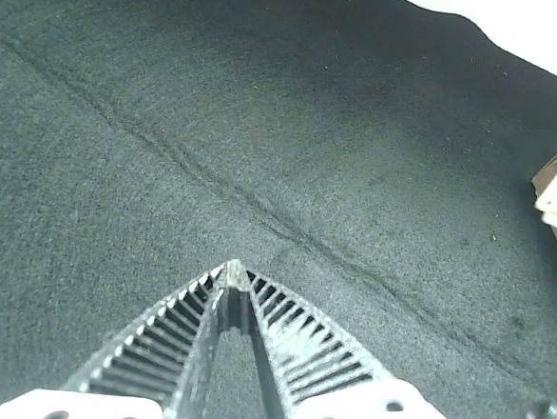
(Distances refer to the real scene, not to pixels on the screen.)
distance from the spot at <369, 322> to the spot at <548, 321>? A rough figure will do. Reply in plain English. Measured point to point, the spot at <369, 322> and the spot at <548, 321> are 10cm apart.
Give me the direct distance from the spot at <213, 260> to the spot at <199, 133>. A rough figure will do. Reply in plain English. In the real scene, the spot at <213, 260> and the spot at <199, 133> are separated by 8cm, point to point.
Let me know the depth of the spot at <548, 321>. A rough figure will do. Reply in plain English. The spot at <548, 321> sits 23cm from the camera.
From where this photo was taken, how far away is the spot at <103, 192>? A rough figure will do. Reply in plain English. From the look of it, the spot at <103, 192> is 21cm from the camera.
quick check: the spot at <199, 133> or the spot at <213, 260> closer to cam? Reply in plain English. Looking at the spot at <199, 133> and the spot at <213, 260>, the camera sits closer to the spot at <213, 260>.
Roughly how far is the spot at <0, 43> from the spot at <103, 192> in the actual scene? A rough figure will do. Reply in plain English. The distance separating the spot at <0, 43> and the spot at <103, 192> is roughly 12cm.
